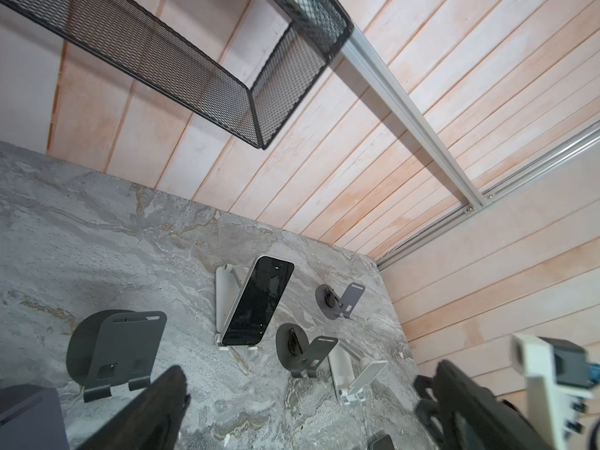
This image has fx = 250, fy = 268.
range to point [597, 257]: 0.570 m.
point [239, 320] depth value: 0.377 m.
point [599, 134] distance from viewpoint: 0.595 m.
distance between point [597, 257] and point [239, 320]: 0.823 m.
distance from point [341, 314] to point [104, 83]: 0.588 m.
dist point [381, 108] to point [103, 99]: 0.425 m.
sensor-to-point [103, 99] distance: 0.345 m.
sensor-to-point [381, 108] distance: 0.462 m.
